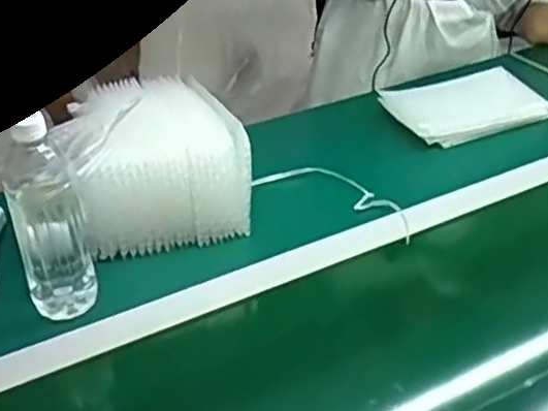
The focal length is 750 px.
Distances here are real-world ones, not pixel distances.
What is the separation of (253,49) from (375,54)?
0.58m

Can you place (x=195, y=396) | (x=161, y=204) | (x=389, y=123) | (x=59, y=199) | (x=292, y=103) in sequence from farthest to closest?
1. (x=292, y=103)
2. (x=195, y=396)
3. (x=389, y=123)
4. (x=161, y=204)
5. (x=59, y=199)

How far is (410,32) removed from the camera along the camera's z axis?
116.1cm

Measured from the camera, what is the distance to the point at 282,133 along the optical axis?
4.066ft

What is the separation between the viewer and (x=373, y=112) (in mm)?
1109

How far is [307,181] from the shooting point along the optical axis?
962 mm

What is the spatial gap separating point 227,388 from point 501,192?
66.6 cm

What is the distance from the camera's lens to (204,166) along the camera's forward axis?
2.705ft

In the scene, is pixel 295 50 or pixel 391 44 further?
pixel 295 50

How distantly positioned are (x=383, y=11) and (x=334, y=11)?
10.8cm

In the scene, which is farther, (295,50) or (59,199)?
(295,50)

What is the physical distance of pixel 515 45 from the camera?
1.45m

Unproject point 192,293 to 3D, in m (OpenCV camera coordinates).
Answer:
(-0.088, 0.095, 0.811)

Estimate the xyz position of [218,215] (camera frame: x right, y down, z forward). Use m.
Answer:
(-0.064, 0.011, 0.864)

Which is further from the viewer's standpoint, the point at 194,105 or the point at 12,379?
the point at 194,105

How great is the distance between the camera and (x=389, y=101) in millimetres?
1089

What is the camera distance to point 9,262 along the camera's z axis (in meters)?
0.82

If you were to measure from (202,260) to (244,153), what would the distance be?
0.14m

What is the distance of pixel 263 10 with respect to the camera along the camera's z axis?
1751mm

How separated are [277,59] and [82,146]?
1.01 meters

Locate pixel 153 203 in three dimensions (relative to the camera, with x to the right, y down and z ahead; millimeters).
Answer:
(-133, -2, 828)

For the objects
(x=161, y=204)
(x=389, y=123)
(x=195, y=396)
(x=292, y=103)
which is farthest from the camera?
(x=292, y=103)

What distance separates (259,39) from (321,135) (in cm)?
67.3
